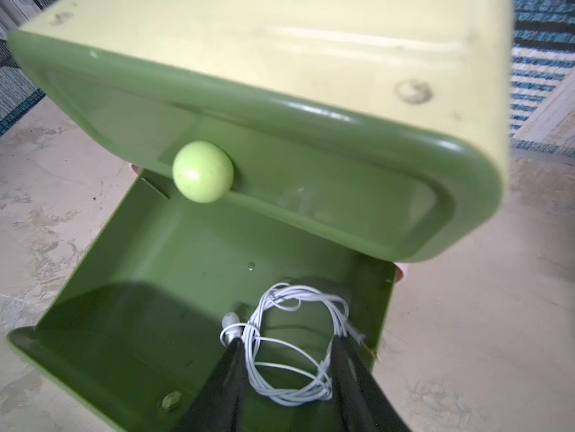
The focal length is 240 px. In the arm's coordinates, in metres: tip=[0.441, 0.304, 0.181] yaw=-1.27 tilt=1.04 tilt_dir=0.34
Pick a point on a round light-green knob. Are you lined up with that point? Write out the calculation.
Round light-green knob: pixel (203, 167)
Spot straight below the gripper: (297, 366)
Offset right in the picture ≈ -0.035 m
Offset up in the picture ≈ 0.060 m
Picture right, in the arm's axes = (cos(yaw), sin(yaw)) = (cos(-1.27), sin(-1.27)) = (0.296, -0.955)
Picture up, in the arm's axes = (-sin(yaw), cos(yaw)) = (0.955, 0.296)
Move = offset right × picture right + offset up × picture up = -0.035 × (0.296, -0.955) + 0.060 × (0.955, 0.296) = (0.047, 0.051) m
New position = tip + move = (0.441, 0.304) + (0.047, 0.051) = (0.488, 0.355) m
Distance to move = √(0.047² + 0.051²) = 0.069 m
Lined up (within 0.02 m)? 0.069 ≥ 0.02, so no
